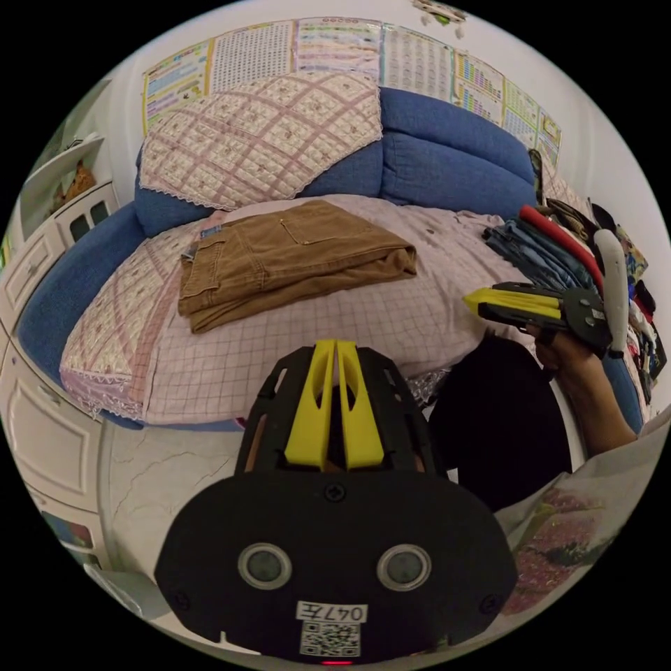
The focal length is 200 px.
From where the camera stands, is the spot at pixel <207, 296> or the brown pants near <293, 263> closer? Answer in a sentence. The spot at pixel <207, 296> is in front.
How far does the pink checked bed cover near <363, 330> lie from the point of view of this shot? Measure in centimeters. Tell me briefly. 37.9 cm from the camera.
Of the two, the spot at pixel <313, 284> and the spot at pixel <470, 210>, which is closest to the camera? Answer in a sentence. Pretty sure it's the spot at pixel <313, 284>.
What's nearer the camera in this picture, the spot at pixel <217, 391> or the spot at pixel <407, 203>? Answer in a sentence. The closer one is the spot at pixel <217, 391>.
Given the spot at pixel <510, 367> and the spot at pixel <296, 190>, return the one farther from the camera. Tell me briefly. Farther: the spot at pixel <296, 190>
What's the distance between the pink checked bed cover near <363, 330> and the brown pants near <293, 263>? Measure in centimeters. Answer in a sentence. I get 24.9 cm.
